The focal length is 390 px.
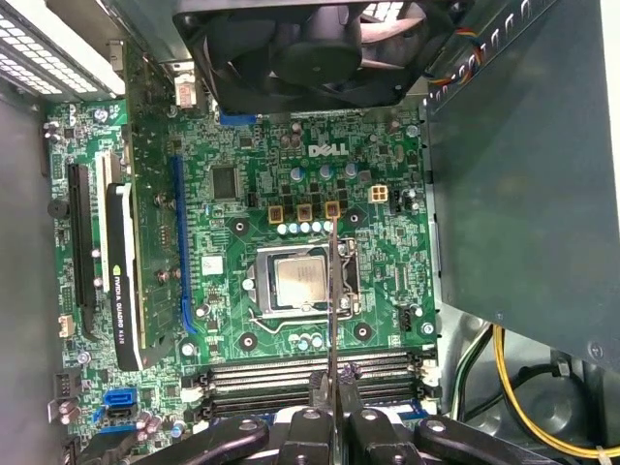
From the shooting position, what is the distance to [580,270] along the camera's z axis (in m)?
0.133

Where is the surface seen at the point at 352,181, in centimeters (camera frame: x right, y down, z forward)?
(2.9, -3.7, 25.4)

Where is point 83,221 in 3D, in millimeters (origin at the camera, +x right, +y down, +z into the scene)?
(-140, -10, 238)

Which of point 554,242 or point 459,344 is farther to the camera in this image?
point 459,344

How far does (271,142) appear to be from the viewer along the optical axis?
253mm

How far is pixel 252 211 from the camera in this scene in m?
0.251

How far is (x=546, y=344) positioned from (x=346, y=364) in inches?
4.96

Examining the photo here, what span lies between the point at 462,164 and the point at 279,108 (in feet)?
0.355

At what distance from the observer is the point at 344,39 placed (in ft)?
0.467

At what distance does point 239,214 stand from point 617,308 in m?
0.197

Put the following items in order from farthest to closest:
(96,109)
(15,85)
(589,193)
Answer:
(96,109), (15,85), (589,193)

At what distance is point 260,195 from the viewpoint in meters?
0.252

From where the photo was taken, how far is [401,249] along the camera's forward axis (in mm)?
256

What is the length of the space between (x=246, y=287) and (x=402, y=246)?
10.6 cm

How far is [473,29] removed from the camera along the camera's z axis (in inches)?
6.96

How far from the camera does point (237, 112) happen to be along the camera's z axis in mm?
197

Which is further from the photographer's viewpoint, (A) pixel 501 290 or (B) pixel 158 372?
(B) pixel 158 372

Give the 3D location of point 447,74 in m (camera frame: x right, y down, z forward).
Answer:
(0.079, -0.093, 0.217)

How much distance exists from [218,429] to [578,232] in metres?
0.133

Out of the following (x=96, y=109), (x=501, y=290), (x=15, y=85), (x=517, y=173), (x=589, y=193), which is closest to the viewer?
(x=589, y=193)

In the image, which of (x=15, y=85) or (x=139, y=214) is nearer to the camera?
(x=139, y=214)

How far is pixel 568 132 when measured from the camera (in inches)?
5.28

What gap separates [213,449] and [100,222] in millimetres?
186
